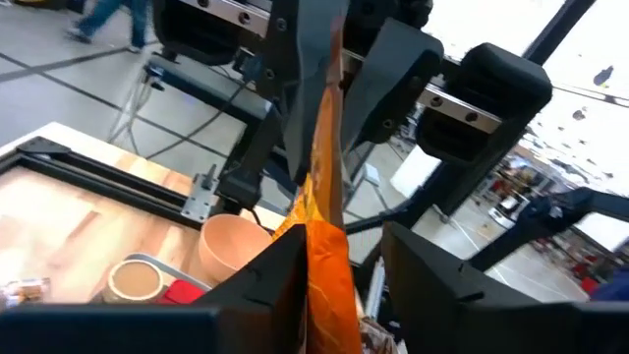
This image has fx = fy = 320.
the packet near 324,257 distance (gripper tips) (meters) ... 0.026
